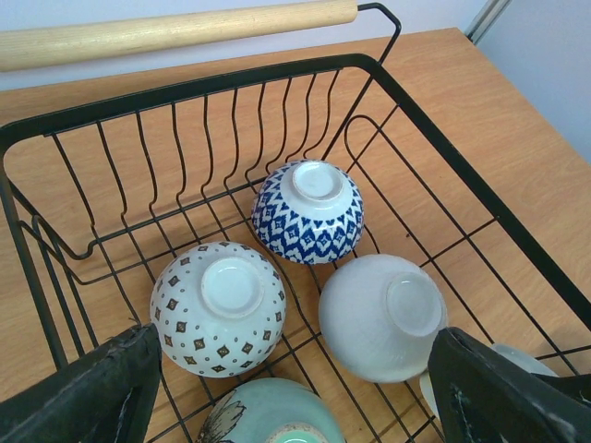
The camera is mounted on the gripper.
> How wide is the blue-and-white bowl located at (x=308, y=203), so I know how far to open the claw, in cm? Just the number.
10.7
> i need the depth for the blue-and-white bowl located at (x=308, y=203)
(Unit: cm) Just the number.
32.4
